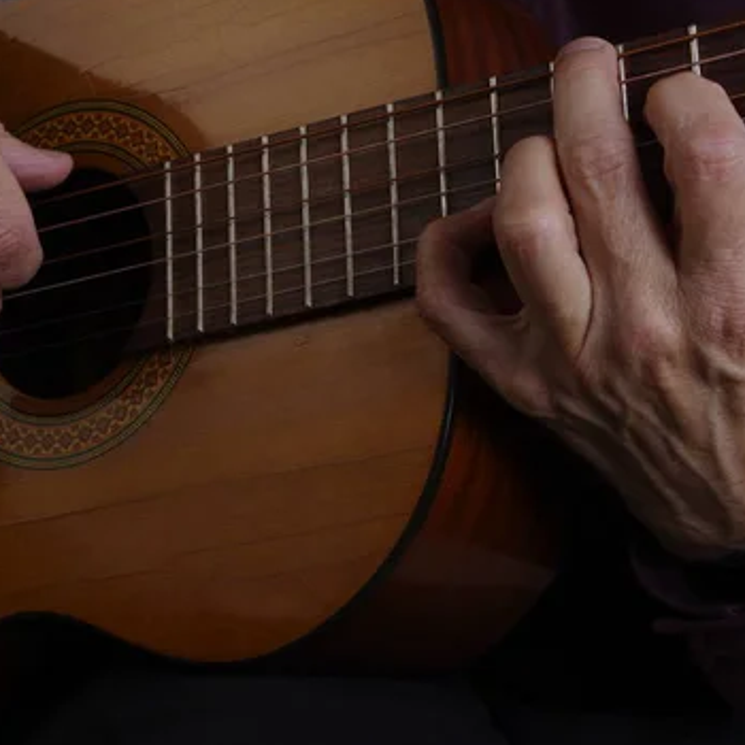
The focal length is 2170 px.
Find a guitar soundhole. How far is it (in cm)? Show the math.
Position in the image: (77, 290)
Edges: (39, 396), (116, 179)
Size in pixels = sqrt((116 - 39)^2 + (396 - 179)^2) = 230 px
Actual size: about 8.5 cm
Distance from the camera = focal length * actual size / size in pixels = 2170 * 8.5 / 230 = 80.2 cm
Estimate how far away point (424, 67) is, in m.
0.717
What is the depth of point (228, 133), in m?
0.758
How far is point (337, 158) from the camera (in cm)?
72.1
